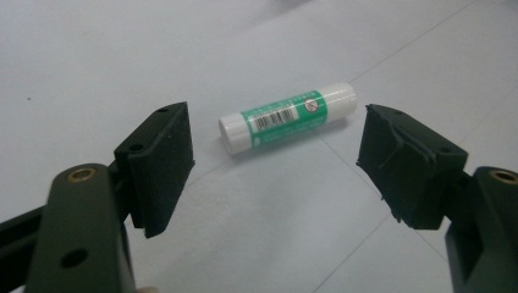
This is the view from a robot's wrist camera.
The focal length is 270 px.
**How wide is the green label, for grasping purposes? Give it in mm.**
Roughly 23 millimeters

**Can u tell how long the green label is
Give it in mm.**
Roughly 55 millimeters

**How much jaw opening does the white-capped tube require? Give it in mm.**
Roughly 24 millimeters

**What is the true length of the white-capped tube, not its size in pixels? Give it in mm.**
Roughly 98 millimeters

